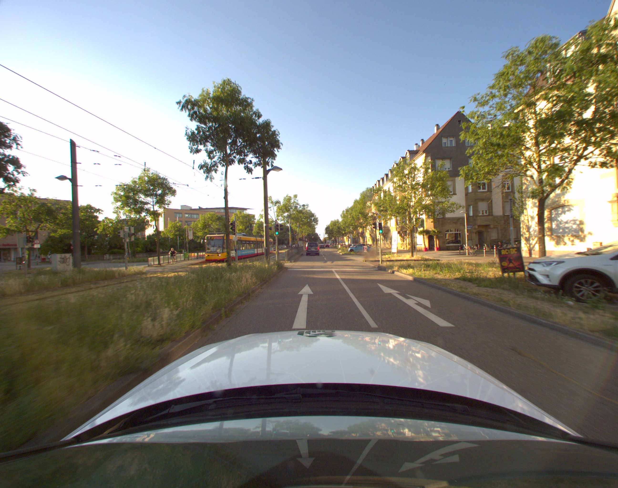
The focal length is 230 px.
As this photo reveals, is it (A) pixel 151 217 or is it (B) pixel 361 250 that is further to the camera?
(B) pixel 361 250

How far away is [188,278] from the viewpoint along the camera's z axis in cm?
769

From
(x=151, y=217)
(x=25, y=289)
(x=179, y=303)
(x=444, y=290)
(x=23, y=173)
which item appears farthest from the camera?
(x=151, y=217)

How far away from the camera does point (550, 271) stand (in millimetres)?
6066

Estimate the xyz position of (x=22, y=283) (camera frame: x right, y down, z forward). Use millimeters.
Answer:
(-12434, 1734, 9888)

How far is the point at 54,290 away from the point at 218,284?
9.63m

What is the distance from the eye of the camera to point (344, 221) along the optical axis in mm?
43784

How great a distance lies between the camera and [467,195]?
3478 centimetres

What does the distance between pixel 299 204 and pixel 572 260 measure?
29.2 meters

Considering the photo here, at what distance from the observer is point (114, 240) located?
3950cm

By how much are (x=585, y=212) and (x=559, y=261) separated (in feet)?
46.6

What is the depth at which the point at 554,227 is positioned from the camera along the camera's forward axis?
55.4 feet

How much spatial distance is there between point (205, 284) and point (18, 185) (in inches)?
430

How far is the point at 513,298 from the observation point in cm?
568

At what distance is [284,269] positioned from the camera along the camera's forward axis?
47.1 feet

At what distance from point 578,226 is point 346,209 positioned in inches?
1330

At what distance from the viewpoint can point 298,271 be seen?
1380 centimetres

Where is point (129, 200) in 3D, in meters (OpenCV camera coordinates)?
(-14.86, -3.33, 18.72)

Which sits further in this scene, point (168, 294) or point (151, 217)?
point (151, 217)

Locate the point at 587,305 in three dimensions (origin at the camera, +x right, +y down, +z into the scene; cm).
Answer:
(596, 135, 502)

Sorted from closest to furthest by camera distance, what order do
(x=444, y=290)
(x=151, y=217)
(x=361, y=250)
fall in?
(x=444, y=290)
(x=151, y=217)
(x=361, y=250)

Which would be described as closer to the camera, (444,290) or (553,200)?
(444,290)

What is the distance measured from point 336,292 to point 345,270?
6.37 metres
